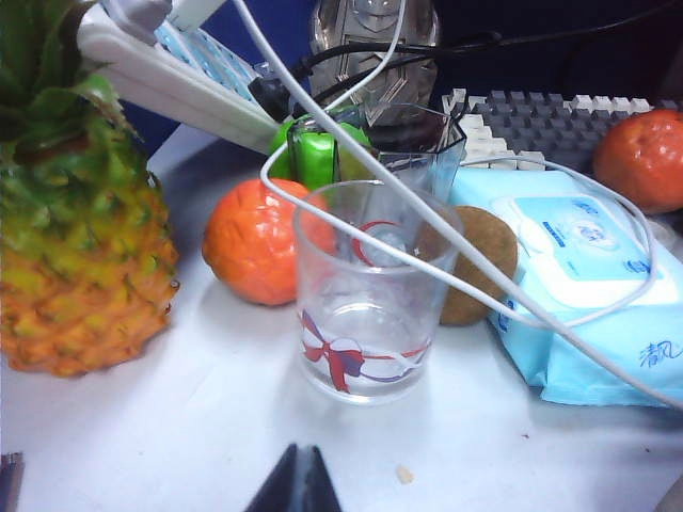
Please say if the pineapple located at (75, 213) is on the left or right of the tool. Left
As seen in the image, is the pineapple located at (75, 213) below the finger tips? No
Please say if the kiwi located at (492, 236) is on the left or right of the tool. Right
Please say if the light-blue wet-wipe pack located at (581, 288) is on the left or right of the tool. Right
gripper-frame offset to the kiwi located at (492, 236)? 3.4in right / 1.5in down / 6.8in forward
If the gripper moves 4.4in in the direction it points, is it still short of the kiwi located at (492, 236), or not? Yes
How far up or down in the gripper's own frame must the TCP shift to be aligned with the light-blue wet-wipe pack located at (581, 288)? 2.7in down
